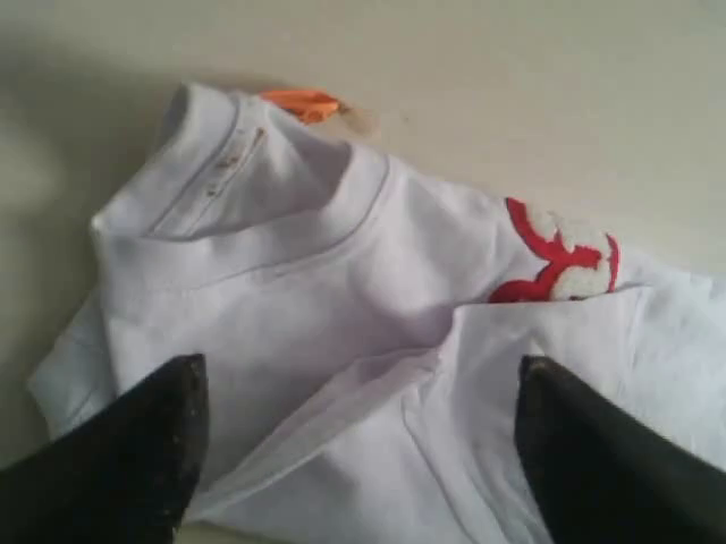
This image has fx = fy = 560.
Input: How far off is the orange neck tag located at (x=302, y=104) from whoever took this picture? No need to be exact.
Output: 23 centimeters.
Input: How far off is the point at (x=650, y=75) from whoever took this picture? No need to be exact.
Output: 45 centimeters.
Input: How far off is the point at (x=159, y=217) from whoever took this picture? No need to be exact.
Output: 19 centimeters.
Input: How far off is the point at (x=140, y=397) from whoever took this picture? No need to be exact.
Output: 9 centimeters.
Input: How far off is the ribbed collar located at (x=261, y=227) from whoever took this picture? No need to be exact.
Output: 22 centimeters.
